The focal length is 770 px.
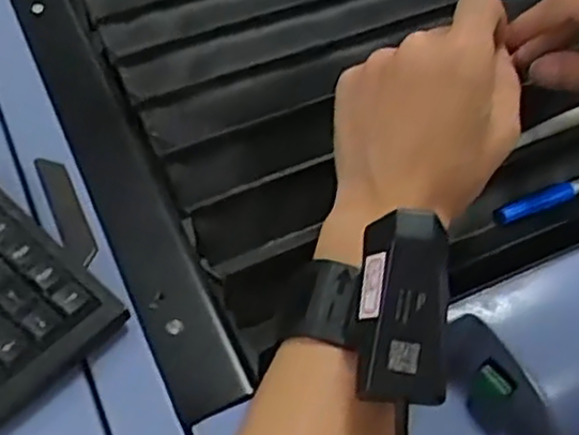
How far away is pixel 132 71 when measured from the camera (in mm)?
505

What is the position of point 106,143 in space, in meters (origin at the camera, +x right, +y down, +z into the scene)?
(-0.108, -0.044, 0.462)

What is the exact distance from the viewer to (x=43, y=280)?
14.75 inches

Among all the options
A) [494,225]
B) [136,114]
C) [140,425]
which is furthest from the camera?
[136,114]

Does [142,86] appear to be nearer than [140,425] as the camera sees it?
No

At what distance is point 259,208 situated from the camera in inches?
16.82

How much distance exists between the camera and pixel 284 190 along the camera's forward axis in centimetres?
42.7

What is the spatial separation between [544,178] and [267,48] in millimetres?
199

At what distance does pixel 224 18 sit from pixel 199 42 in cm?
5.0

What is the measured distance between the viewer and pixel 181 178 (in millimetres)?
456

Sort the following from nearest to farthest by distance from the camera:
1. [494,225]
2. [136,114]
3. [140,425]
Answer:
1. [140,425]
2. [494,225]
3. [136,114]

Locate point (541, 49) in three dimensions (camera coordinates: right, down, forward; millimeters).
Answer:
(135, -90, 412)

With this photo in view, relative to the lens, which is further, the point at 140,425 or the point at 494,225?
the point at 494,225

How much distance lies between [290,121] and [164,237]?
0.105 m

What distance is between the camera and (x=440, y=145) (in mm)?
355

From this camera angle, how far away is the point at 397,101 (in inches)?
14.05

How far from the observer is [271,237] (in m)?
0.435

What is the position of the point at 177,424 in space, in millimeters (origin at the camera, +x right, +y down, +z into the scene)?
(-51, 94, 348)

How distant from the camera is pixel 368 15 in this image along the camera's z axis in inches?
21.32

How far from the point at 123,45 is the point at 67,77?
5.6 centimetres

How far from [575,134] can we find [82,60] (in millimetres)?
318

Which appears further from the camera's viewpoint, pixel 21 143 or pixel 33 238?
pixel 21 143

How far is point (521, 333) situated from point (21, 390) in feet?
0.843
